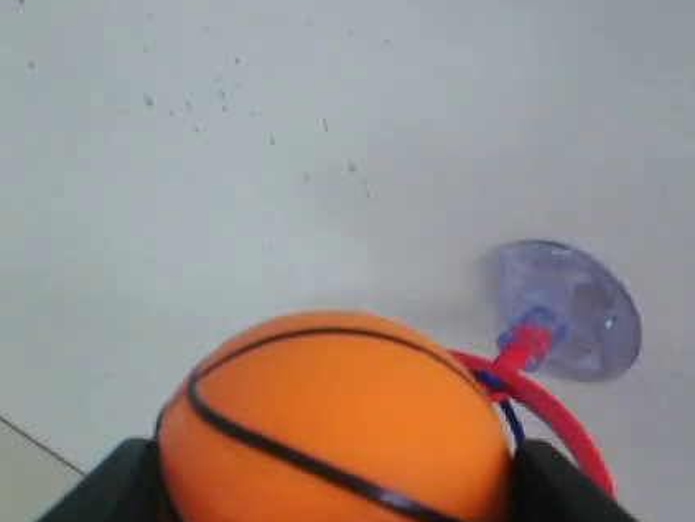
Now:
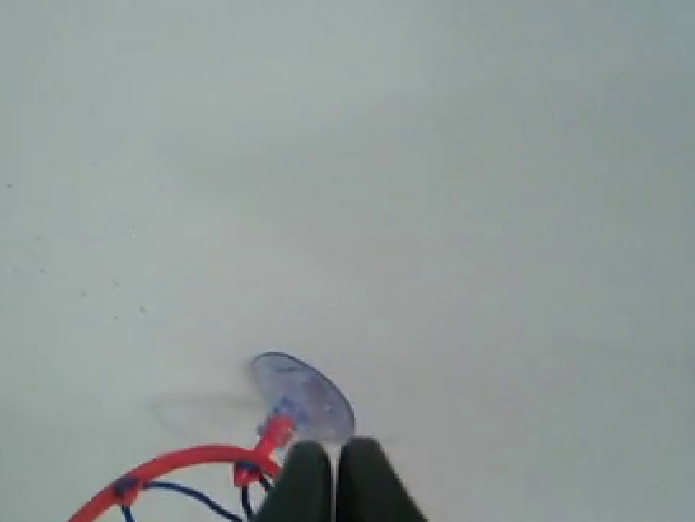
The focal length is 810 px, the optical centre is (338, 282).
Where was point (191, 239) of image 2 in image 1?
[480, 58]
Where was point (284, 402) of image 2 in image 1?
[538, 310]
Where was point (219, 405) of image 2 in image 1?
[418, 312]
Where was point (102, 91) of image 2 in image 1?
out of view
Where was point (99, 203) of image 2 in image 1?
[351, 1]
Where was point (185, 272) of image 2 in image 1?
[447, 111]
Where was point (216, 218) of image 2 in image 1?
[540, 21]
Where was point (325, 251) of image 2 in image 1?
out of view
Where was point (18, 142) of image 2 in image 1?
out of view
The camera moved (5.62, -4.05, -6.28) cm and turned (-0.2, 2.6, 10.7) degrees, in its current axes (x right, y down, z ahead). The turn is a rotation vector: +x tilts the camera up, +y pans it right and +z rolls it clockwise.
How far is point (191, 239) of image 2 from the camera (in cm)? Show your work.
Match in image 1: (480, 58)
Lens distortion: small
With the camera's turn undone = (480, 58) rotated by (0.2, -2.6, -10.7) degrees = (399, 37)
Disparity in x = 399 − 191 = 208 px
Pixels from centre = 399 − 338 = 61 px
Depth = (focal length × move right − pixels from centre × move ahead) / disparity = (810 × 5.62 − 61 × (-6.28)) / 208 = (4552.2 − (-383.08)) / 208 = 4935.28 / 208 = 23.7 cm
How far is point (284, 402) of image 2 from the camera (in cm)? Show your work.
Match in image 1: (538, 310)
Lens distortion: small
With the camera's turn undone = (538, 310) rotated by (0.2, -2.6, -10.7) degrees = (501, 273)
Disparity in x = 501 − 284 = 217 px
Pixels from centre = 501 − 338 = 163 px
Depth = (focal length × move right − pixels from centre × move ahead) / disparity = (810 × 5.62 − 163 × (-6.28)) / 217 = (4552.2 − (-1023.64)) / 217 = 5575.84 / 217 = 25.7 cm
